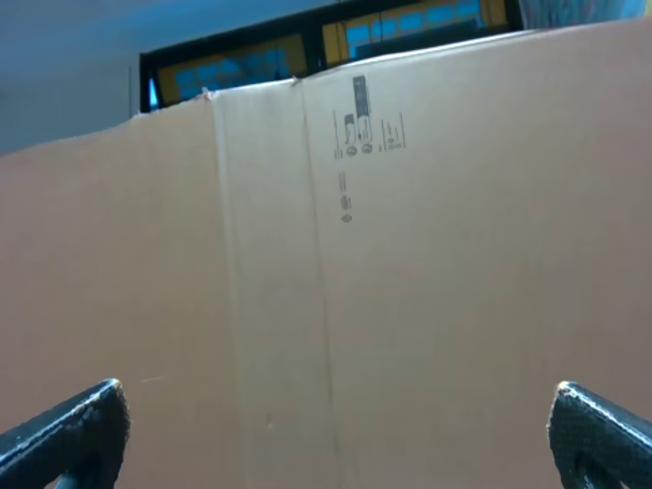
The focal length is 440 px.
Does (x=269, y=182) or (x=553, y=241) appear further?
(x=269, y=182)

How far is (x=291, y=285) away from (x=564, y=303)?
38.5 cm

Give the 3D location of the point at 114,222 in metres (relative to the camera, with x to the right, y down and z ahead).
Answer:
(-0.370, -0.039, 0.780)

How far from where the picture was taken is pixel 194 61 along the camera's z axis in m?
2.605

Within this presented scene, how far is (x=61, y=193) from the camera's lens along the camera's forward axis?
81.9 cm

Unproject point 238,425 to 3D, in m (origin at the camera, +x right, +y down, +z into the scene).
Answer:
(-0.136, 0.282, 0.688)

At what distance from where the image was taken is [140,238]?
76.1 centimetres

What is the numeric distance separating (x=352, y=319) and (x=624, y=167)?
0.422 metres

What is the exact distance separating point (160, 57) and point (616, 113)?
2.684 meters

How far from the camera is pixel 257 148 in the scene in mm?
710

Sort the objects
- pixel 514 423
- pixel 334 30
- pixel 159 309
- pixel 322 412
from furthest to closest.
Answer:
pixel 334 30 → pixel 159 309 → pixel 322 412 → pixel 514 423

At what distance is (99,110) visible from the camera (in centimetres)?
270.1

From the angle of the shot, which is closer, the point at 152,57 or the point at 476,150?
the point at 476,150

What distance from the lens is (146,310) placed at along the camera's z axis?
0.749 m

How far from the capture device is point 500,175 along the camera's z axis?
60.8 cm

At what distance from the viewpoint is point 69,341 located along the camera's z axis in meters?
0.791

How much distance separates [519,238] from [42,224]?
2.715 ft

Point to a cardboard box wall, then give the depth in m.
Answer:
(518, 245), 0.597 m
